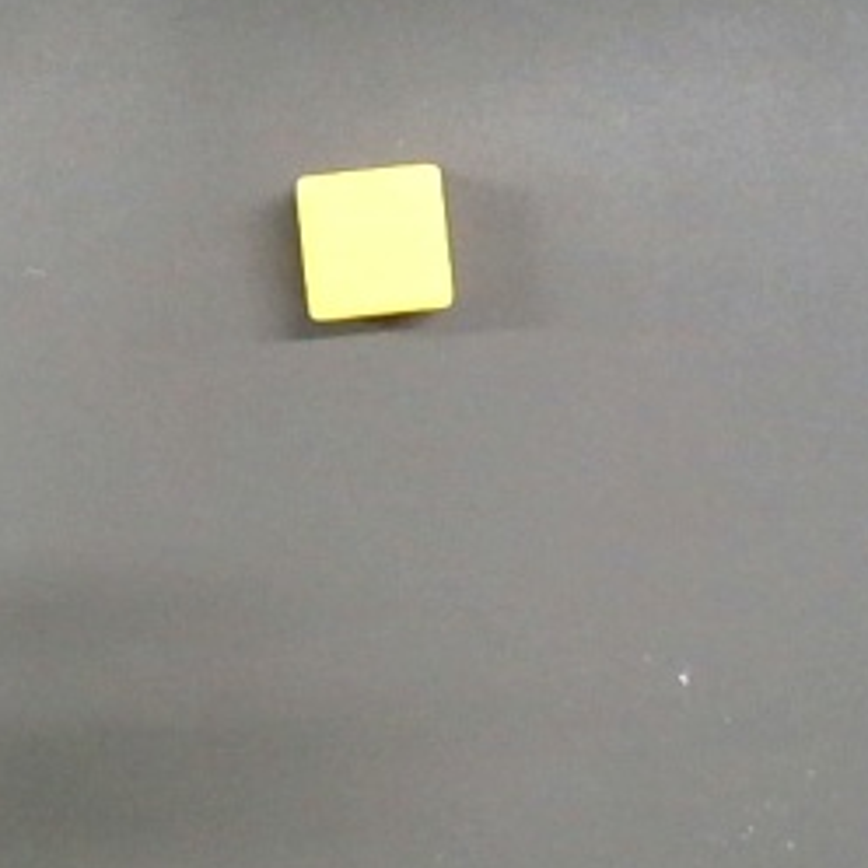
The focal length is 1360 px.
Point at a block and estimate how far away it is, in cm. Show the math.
Position in the image: (376, 243)
Edge pixels: (367, 170), (381, 324)
Size in the image = √((381 - 367)² + (324 - 170)²) = 155 px
Actual size ≈ 5.2 cm
Distance from the camera = focal length · actual size / size in the image = 1360 · 5.2 / 155 = 45.6 cm
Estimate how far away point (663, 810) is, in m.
0.55
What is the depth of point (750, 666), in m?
0.54
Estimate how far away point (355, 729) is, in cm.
54.8
